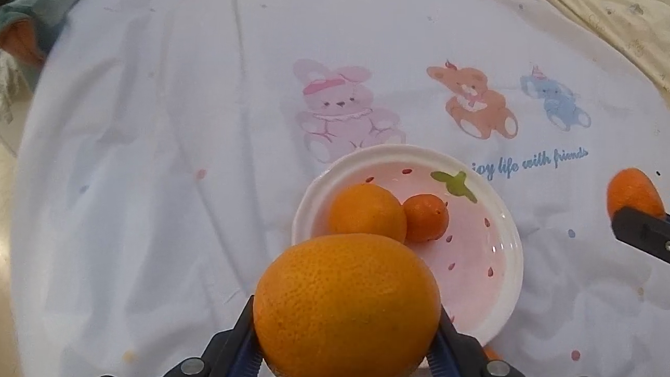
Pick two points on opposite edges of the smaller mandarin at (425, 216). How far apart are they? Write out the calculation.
Real size ≈ 3.9 cm
Endpoints: (423, 193), (429, 241)
Size in the image = √((429 - 423)² + (241 - 193)²) = 48 px
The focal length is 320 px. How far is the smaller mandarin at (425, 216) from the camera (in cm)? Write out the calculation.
Distance = focal length × real size / size in the image = 320 × 3.9 / 48 = 26.0 cm
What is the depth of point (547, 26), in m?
0.50
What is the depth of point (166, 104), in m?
0.30
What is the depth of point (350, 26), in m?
0.40
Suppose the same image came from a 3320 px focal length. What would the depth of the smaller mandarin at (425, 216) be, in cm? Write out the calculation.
Distance = focal length × real size / size in the image = 3320 × 3.9 / 48 = 269.8 cm
